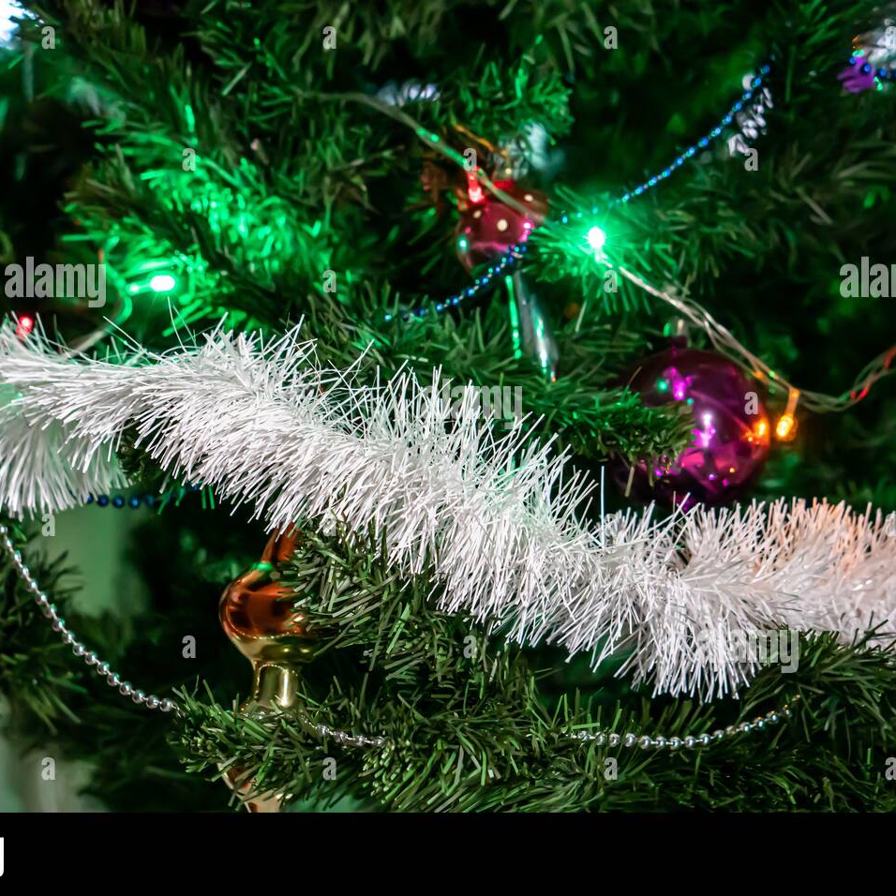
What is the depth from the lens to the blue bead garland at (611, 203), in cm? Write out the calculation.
Opposite edges: (389, 320), (773, 66)
Actual size across the line of sight ≈ 30.5 cm
Apparent size = √((773 − 389)² + (320 − 66)²) = 460 px
Focal length ≈ 940 px
Depth = focal length × actual size ÷ apparent size = 940 × 30.5 ÷ 460 = 62.3 cm
